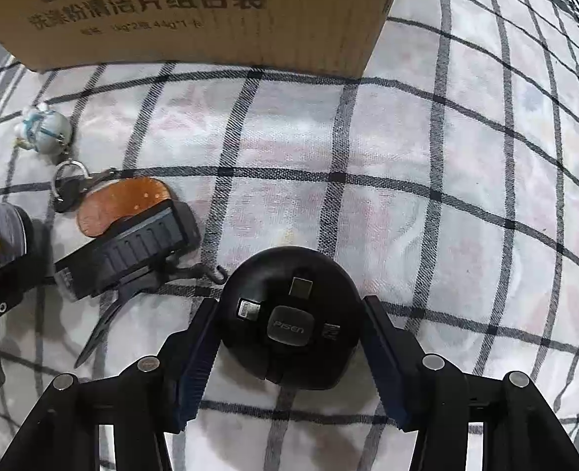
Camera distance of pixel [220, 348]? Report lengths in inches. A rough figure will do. I'd say 5 inches.
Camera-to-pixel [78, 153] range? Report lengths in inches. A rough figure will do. It's 6 inches away.
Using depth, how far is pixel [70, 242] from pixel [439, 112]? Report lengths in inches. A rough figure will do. That's roughly 9 inches.
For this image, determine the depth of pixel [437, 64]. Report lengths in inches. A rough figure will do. Depth: 6 inches.
